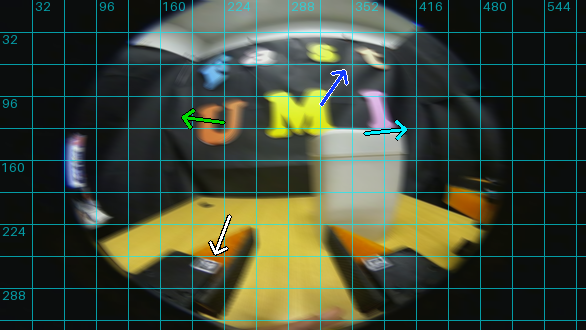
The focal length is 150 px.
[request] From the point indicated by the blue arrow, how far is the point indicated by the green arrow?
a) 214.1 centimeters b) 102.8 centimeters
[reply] b)
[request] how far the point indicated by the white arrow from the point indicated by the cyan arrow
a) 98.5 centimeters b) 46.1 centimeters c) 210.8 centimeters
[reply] a)
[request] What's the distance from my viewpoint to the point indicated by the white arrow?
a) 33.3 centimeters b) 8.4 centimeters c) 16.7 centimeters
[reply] b)
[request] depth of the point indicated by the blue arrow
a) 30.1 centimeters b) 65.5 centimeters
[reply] b)
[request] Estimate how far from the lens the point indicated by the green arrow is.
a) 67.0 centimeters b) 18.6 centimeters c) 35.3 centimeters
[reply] a)
